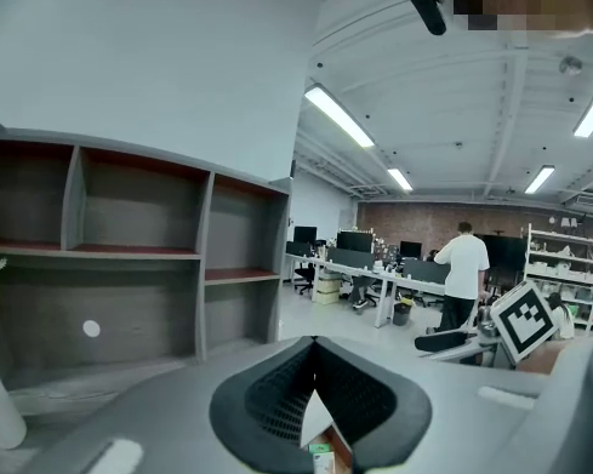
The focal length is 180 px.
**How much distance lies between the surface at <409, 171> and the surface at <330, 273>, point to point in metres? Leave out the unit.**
2.84

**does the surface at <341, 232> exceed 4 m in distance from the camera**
No

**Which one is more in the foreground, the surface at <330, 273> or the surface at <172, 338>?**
surface at <172, 338>

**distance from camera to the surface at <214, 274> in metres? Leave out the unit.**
0.50

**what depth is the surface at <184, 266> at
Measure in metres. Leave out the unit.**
0.49

